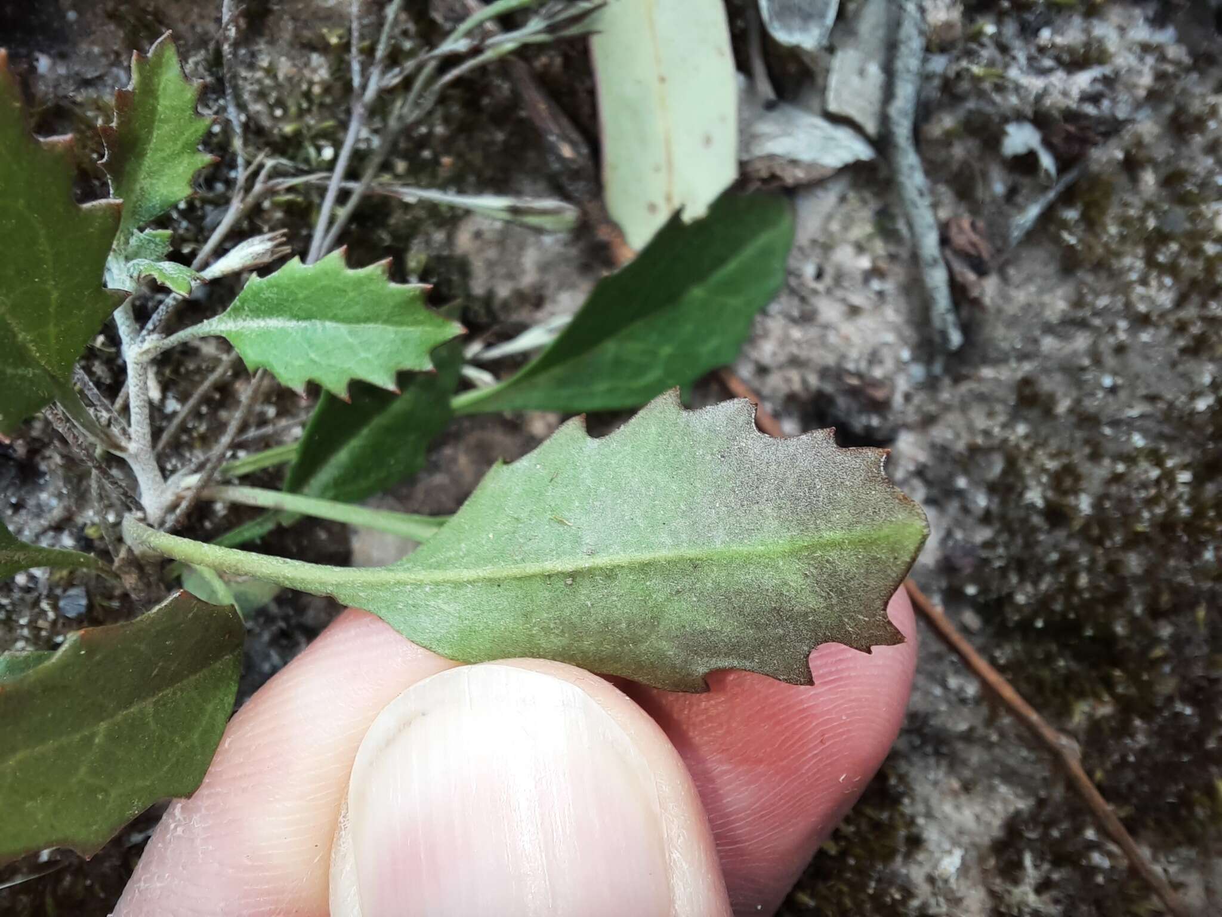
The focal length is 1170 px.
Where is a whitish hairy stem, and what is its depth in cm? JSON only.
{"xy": [139, 419], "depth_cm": 6.2}
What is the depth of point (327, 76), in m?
0.072
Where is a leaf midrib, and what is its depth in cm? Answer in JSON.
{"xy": [524, 570], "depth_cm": 5.9}
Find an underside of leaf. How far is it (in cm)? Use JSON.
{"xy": [644, 551], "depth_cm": 5.7}
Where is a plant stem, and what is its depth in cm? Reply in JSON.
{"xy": [332, 511], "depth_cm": 6.6}
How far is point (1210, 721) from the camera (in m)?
0.070
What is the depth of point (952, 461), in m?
0.075
